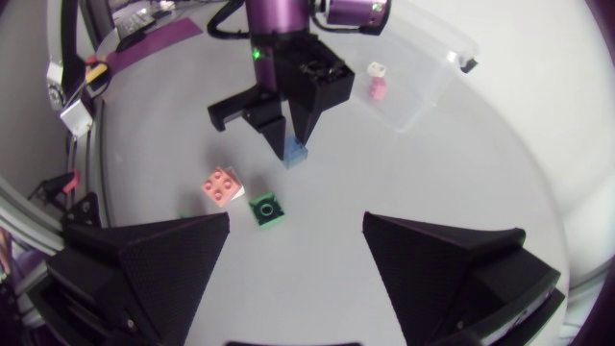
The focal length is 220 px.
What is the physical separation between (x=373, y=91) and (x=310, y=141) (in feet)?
0.565

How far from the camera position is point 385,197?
274mm

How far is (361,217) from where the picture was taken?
25.7 centimetres

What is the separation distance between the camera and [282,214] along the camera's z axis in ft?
0.766

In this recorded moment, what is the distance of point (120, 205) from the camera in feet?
0.773

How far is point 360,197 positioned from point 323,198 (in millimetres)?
50

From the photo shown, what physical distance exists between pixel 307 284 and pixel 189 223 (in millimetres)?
185

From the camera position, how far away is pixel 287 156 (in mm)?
272

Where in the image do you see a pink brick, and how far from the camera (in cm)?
[377, 87], 36.7 cm

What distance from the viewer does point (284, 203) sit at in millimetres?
262

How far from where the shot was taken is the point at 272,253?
0.747 ft

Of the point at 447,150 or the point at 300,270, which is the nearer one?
the point at 300,270

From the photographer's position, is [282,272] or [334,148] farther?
[334,148]

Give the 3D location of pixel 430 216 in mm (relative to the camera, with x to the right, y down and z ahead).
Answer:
(184, 77, 260)

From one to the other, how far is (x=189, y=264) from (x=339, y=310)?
0.197m

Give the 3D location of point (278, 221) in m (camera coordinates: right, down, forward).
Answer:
(-0.024, 0.069, 0.248)

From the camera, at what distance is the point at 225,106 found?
18.7cm

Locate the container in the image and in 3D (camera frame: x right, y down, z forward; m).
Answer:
(423, 71), at (0.165, -0.120, 0.238)
